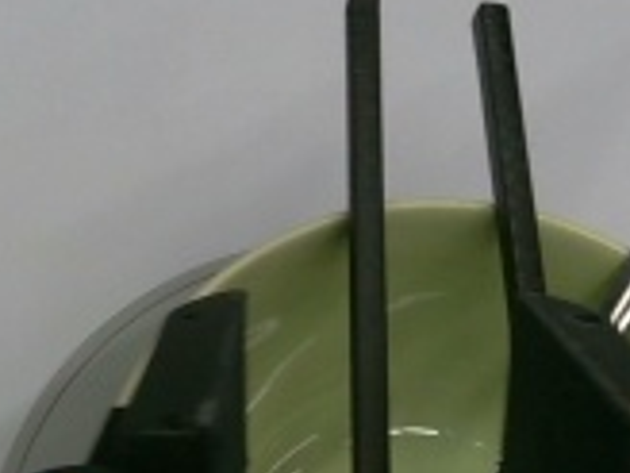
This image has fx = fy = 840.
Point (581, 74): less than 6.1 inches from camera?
No.
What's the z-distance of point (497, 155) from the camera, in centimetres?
15.2 centimetres.
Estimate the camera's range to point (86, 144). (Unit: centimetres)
22.7 centimetres.
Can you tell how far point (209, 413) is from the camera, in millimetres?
75 millimetres.
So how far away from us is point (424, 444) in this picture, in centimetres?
17.9 centimetres.
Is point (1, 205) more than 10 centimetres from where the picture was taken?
Yes.
